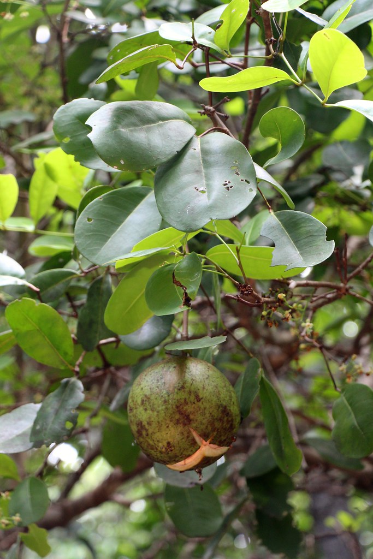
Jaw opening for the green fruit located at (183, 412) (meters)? 0.101
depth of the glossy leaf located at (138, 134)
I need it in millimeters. 715
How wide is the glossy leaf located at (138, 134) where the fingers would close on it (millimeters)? 63
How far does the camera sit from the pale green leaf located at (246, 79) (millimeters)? 708
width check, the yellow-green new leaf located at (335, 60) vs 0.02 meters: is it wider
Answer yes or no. Yes.
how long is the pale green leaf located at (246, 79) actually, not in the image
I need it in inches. 3.1
